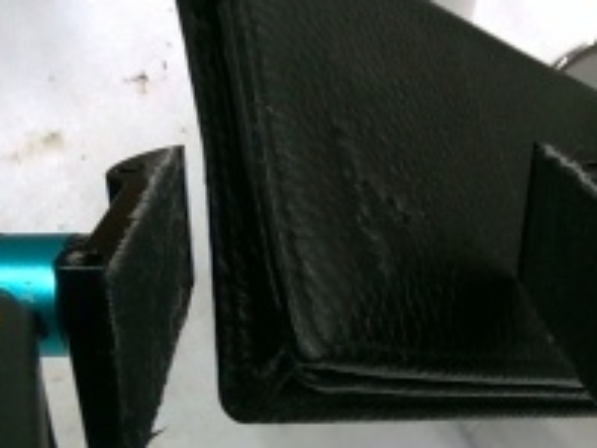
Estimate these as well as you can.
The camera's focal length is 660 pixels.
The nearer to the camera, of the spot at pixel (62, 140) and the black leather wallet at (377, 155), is the black leather wallet at (377, 155).
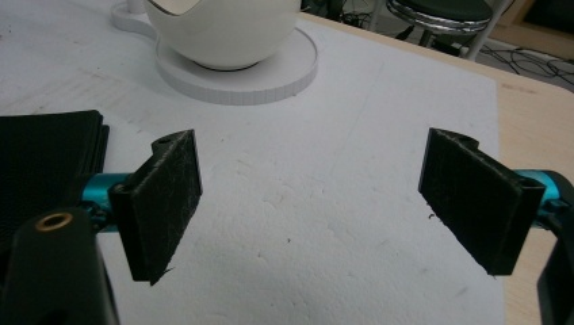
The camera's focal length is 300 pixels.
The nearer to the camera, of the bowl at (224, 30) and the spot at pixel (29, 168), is the spot at pixel (29, 168).
